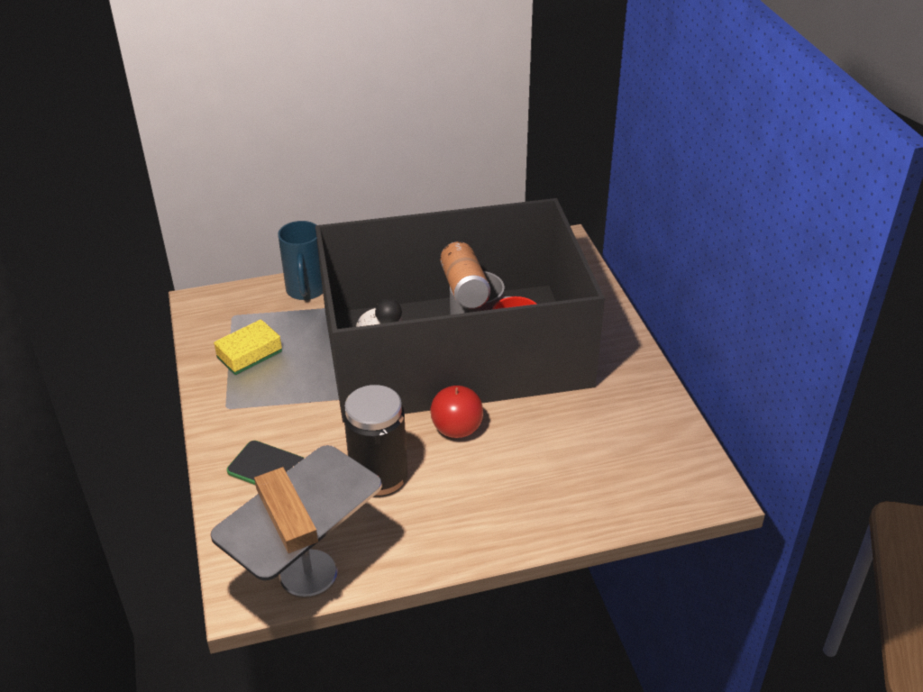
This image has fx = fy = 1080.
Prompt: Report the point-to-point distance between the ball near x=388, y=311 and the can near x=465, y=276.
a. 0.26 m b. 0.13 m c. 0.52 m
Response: b.

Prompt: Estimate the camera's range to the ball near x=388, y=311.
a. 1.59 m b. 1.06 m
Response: a.

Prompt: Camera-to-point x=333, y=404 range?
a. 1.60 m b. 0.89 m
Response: a.

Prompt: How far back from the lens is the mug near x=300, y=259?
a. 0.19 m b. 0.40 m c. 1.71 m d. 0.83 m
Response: c.

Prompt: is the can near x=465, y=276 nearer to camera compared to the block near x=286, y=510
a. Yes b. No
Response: b.

